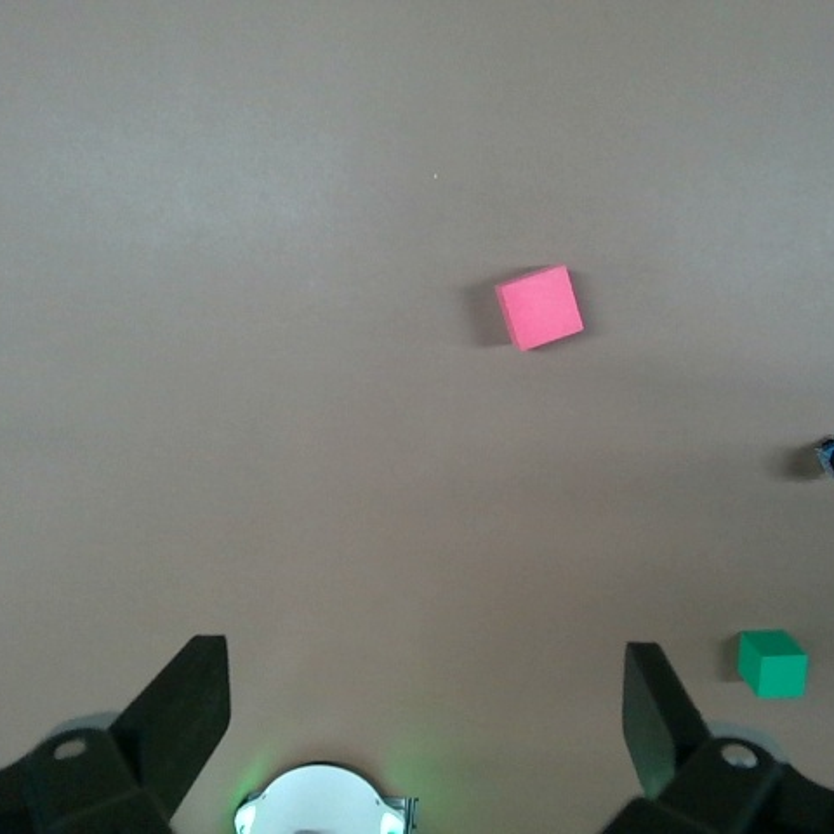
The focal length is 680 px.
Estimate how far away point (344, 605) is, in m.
0.709
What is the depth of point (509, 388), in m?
0.664
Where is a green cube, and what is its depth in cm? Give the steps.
Position in the image: (770, 659)
Endpoints: (739, 664), (807, 664)
Apparent size = 807 − 739 = 68 px
Actual size ≈ 6.7 cm
Distance from the camera = focal length × actual size ÷ apparent size = 680 × 6.7 ÷ 68 = 67.0 cm
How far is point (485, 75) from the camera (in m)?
0.599
